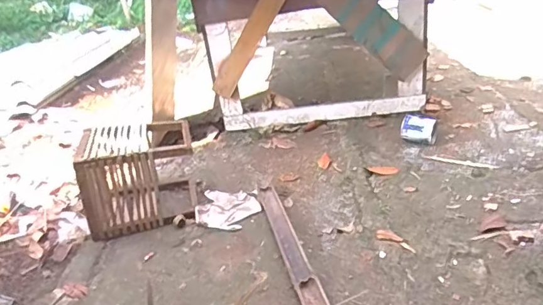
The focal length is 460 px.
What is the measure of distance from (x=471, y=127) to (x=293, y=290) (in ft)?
3.984

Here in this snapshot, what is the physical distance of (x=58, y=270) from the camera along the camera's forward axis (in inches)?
56.11

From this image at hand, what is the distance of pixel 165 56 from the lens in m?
2.121

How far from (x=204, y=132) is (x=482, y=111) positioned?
51.65 inches

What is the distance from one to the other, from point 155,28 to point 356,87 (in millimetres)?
1287

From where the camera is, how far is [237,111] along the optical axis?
7.300ft

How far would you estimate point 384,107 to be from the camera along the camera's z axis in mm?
2165

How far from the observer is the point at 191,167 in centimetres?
194.7

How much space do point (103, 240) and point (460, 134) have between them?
146.5cm

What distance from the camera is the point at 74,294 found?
1317 millimetres

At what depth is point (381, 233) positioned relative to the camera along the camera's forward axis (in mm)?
1356

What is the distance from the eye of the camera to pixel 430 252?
1269 mm

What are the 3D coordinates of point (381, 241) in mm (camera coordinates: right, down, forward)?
(318, 258, 1325)

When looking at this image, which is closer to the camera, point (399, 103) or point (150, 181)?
point (150, 181)

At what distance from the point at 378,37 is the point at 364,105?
0.326 metres

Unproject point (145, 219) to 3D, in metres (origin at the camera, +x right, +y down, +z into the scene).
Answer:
(-0.428, 0.227, 1.562)

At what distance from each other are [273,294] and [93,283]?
54.1 cm

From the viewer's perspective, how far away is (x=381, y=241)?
1328mm

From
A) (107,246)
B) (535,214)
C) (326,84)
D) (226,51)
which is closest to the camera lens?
(535,214)

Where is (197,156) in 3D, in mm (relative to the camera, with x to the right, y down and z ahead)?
(-330, 18, 2058)

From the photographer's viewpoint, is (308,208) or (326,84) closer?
(308,208)

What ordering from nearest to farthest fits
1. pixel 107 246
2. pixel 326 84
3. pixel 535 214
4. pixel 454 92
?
pixel 535 214
pixel 107 246
pixel 454 92
pixel 326 84

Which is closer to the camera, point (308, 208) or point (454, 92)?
point (308, 208)
